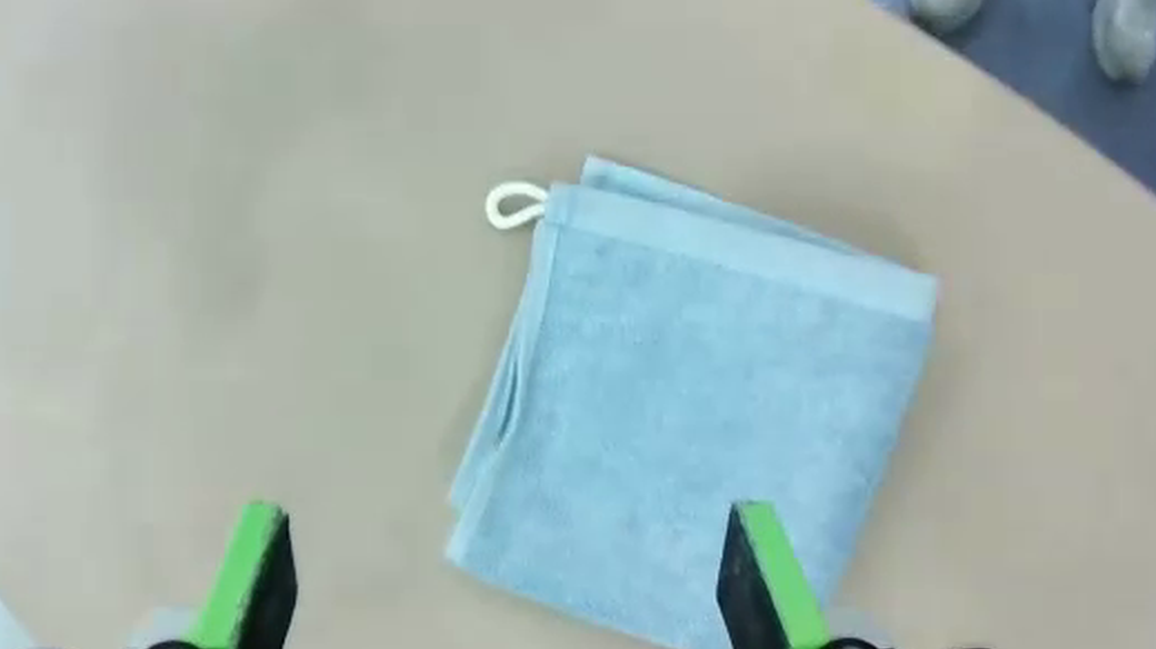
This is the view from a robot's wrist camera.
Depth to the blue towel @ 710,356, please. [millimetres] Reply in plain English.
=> The distance between the lens and the blue towel @ 710,356 is 335 mm.
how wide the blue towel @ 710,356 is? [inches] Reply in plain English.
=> The blue towel @ 710,356 measures 7.0 in across.
